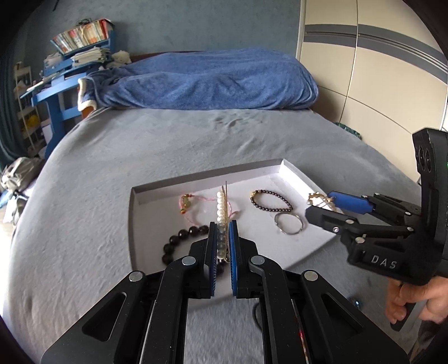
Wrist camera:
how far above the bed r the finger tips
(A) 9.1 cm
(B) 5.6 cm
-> A
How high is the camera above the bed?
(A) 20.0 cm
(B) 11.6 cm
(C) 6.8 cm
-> A
